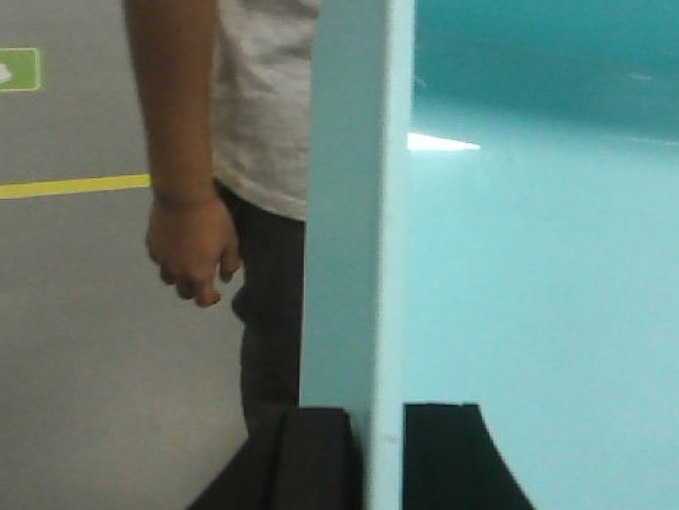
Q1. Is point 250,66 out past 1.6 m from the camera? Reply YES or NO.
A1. NO.

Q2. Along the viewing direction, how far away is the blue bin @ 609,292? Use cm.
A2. The blue bin @ 609,292 sits about 23.0 cm away.

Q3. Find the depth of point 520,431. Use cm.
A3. The depth is 22.0 cm.

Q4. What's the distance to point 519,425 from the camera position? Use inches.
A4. Roughly 8.7 in.

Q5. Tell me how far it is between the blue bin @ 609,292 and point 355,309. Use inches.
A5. About 5.3 in apart.

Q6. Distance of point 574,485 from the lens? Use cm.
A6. Close to 22.0 cm.

